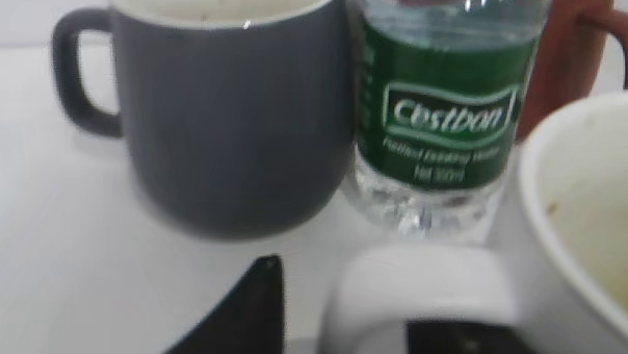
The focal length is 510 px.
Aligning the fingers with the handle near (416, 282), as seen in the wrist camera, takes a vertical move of 1.1 cm up.
